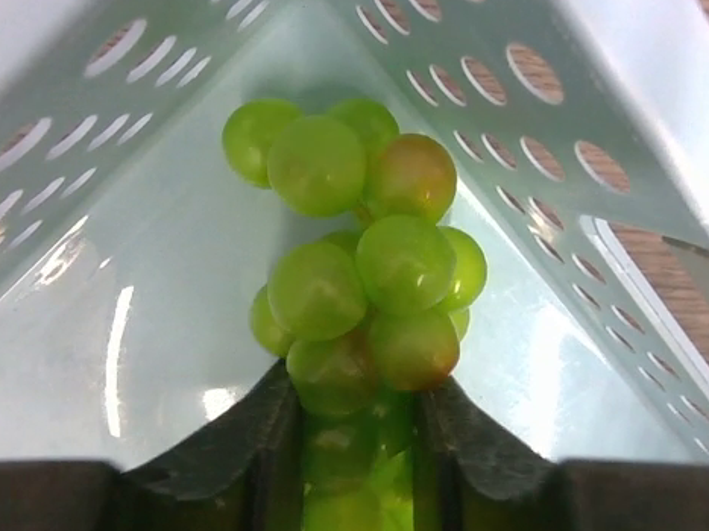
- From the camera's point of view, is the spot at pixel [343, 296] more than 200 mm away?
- Nope
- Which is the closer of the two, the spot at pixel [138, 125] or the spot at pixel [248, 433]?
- The spot at pixel [248, 433] is nearer the lens.
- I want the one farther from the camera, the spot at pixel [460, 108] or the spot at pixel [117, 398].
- The farther one is the spot at pixel [117, 398].
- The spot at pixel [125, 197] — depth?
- 132 mm, roughly.
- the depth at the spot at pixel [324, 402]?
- Looks like 112 mm.
